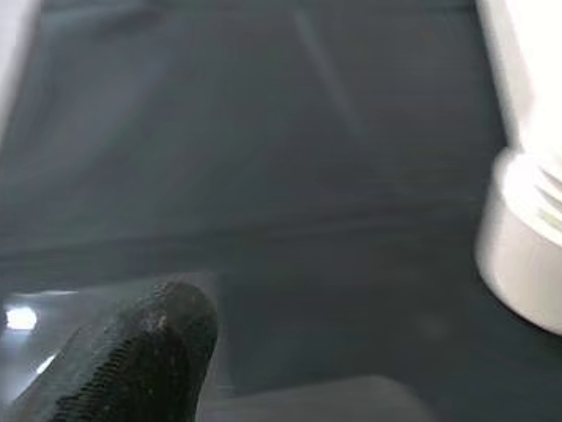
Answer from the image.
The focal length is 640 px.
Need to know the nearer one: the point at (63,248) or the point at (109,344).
point at (109,344)
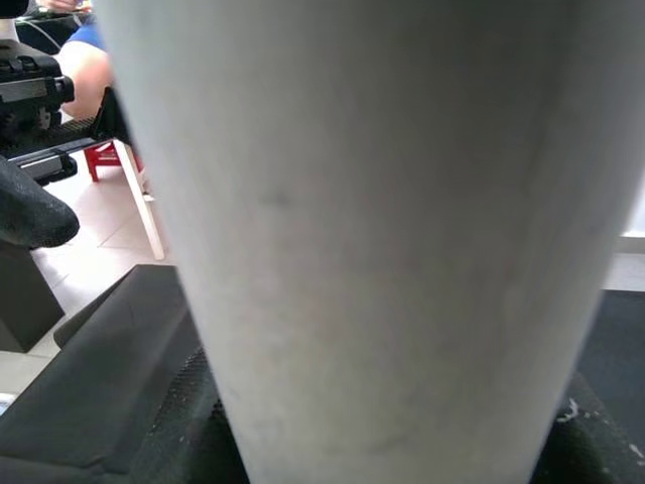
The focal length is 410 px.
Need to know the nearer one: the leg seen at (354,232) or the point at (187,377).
leg seen at (354,232)
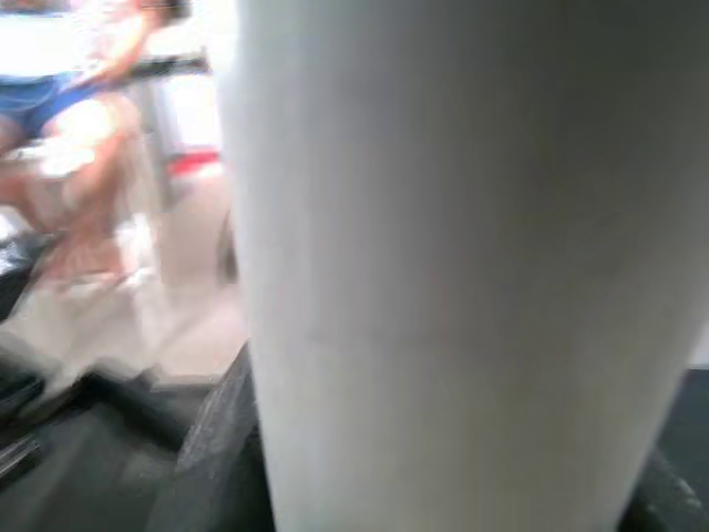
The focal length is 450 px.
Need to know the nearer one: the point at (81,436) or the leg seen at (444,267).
leg seen at (444,267)
